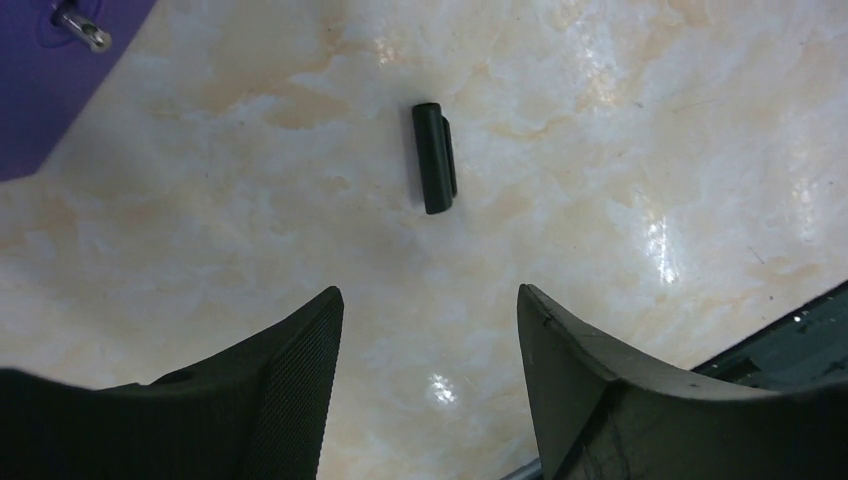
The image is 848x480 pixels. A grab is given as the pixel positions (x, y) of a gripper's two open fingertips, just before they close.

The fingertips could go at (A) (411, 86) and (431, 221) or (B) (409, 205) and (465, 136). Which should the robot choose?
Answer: A

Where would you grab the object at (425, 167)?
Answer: [[426, 43], [438, 249]]

